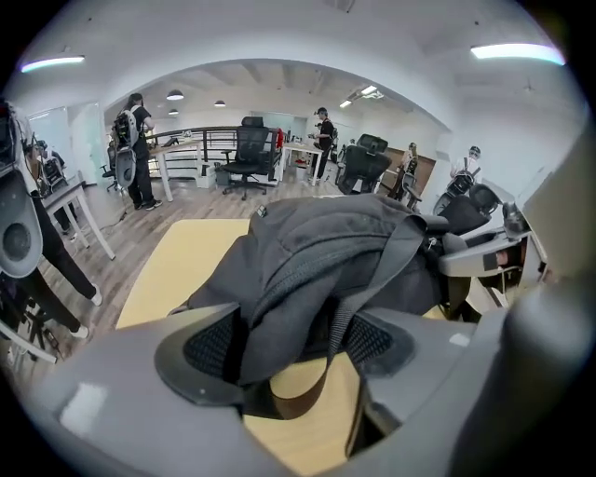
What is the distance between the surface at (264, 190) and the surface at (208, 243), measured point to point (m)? 2.14 m
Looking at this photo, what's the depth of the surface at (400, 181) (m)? 2.89 m
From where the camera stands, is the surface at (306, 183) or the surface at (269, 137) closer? The surface at (269, 137)
